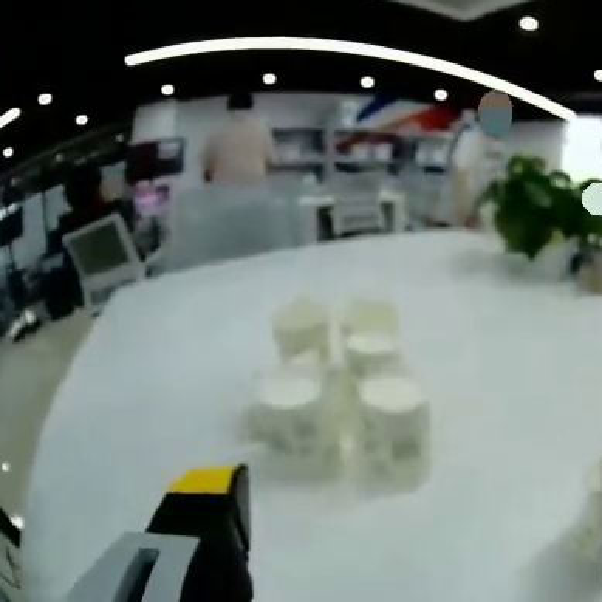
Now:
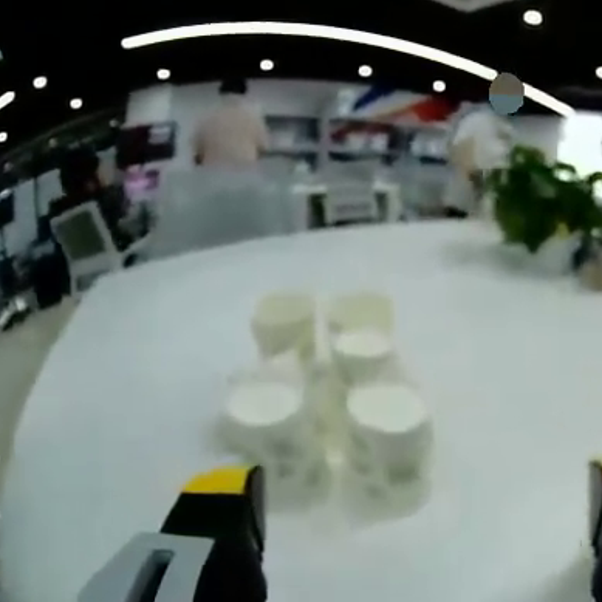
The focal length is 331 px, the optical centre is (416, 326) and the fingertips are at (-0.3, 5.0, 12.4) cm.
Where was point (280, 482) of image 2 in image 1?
[299, 463]
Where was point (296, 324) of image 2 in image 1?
[312, 329]
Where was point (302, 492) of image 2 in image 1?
[318, 475]
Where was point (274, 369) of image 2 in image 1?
[294, 368]
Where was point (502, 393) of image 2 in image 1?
[499, 390]
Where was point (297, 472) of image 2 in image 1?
[315, 455]
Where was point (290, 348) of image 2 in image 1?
[308, 350]
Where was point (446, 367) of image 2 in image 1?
[447, 367]
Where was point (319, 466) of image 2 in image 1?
[334, 450]
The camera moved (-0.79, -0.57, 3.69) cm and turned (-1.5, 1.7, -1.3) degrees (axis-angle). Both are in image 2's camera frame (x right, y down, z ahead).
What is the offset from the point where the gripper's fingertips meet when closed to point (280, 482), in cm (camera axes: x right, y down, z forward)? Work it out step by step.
Match in image 1: (299, 463)
Lens distortion: too large to triangulate
Depth by eye ≈ 18.8 cm
Right of the camera ≈ -9.0 cm
Down from the camera ≈ 10.3 cm
Offset = (right, down, depth) - fingertips = (-9.0, 10.3, 18.8) - (-0.3, 5.0, 12.4) = (-8.7, 5.3, 6.4) cm
Is that point where the fingertips would close? no
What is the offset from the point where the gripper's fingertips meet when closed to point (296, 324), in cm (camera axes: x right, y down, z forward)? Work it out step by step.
Match in image 1: (312, 329)
Lens distortion: small
With the camera's turn undone = (312, 329) rotated by (1.5, -1.7, 1.3) degrees = (301, 318)
Parallax in y = 318 - 324 = -6 px, too small to triangulate
Depth by eye ≈ 28.3 cm
Right of the camera ≈ -10.8 cm
Down from the camera ≈ -0.2 cm
Offset = (right, down, depth) - fingertips = (-10.8, -0.2, 28.3) - (-0.3, 5.0, 12.4) = (-10.5, -5.2, 15.9) cm
Is that point where the fingertips would close? no
